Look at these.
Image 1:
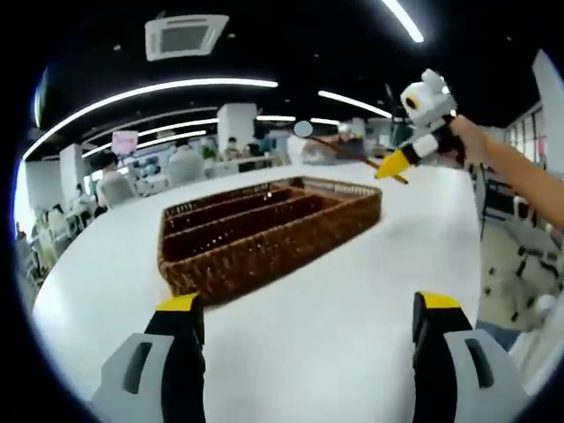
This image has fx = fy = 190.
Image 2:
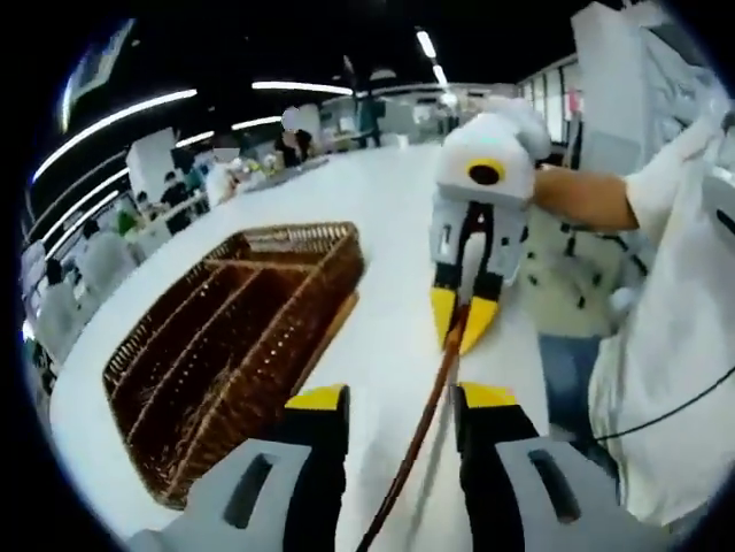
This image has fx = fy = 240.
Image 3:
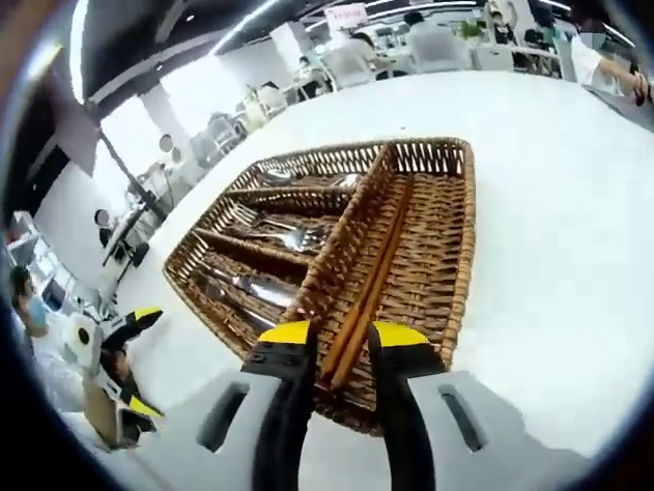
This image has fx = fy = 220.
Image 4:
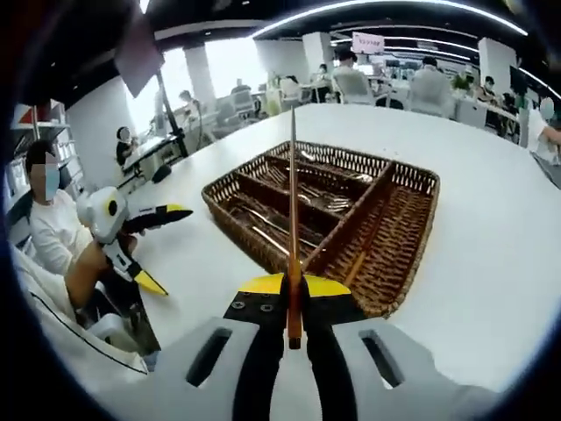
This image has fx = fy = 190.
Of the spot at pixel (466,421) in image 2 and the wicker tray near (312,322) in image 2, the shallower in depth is the spot at pixel (466,421) in image 2.
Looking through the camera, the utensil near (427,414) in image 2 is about 14.0 centimetres away.
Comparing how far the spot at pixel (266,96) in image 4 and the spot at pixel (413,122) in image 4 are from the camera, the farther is the spot at pixel (266,96) in image 4.
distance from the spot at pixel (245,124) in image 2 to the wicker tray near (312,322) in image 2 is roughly 463.2 centimetres
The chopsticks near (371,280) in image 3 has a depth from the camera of 17.6 centimetres.
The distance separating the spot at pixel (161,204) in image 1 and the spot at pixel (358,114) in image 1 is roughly 502.1 centimetres.
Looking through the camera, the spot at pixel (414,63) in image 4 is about 261.5 centimetres away.
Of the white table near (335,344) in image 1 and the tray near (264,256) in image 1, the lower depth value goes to the white table.
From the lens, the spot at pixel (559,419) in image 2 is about 30.7 centimetres away.
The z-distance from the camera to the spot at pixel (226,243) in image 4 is 28.0 centimetres.
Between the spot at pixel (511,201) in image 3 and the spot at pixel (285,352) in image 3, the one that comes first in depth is the spot at pixel (285,352) in image 3.
